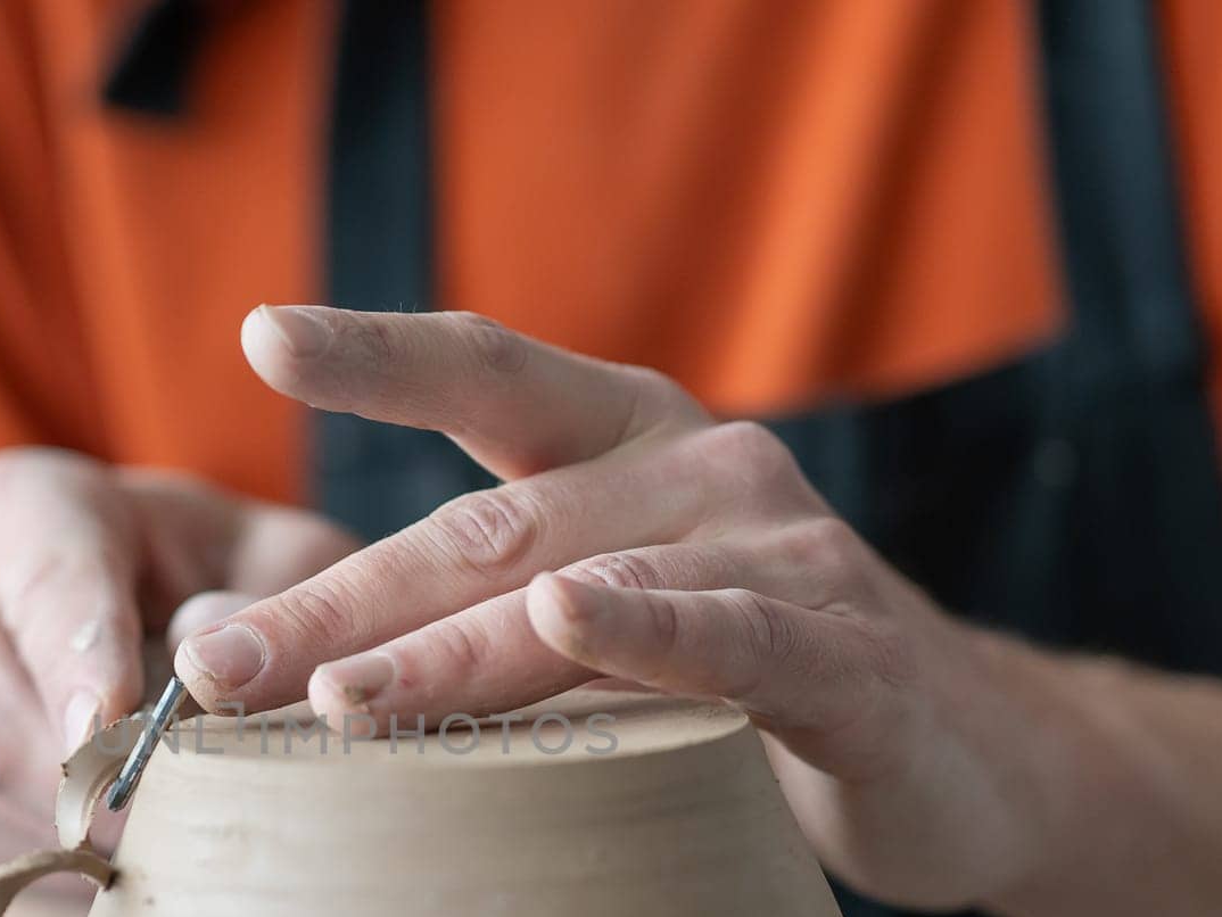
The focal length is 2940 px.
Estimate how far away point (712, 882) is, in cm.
53.4
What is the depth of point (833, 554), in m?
0.599
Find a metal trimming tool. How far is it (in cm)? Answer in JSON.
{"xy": [147, 743], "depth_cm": 56.0}
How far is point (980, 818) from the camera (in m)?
0.646
